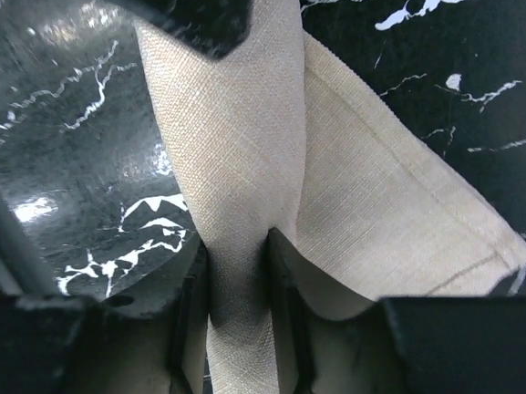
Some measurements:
end effector lateral offset to the cloth at (280, 140)	Right: 1.3 centimetres.
the cloth at (280, 140) camera depth	11.3 centimetres.
